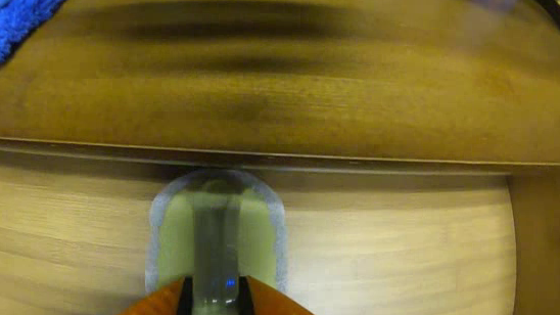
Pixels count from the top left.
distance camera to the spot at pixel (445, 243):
20.4cm
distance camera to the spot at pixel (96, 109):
9.4cm
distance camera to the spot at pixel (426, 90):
11.5cm
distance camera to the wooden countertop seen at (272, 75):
10.8cm
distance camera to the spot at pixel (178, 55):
10.7cm
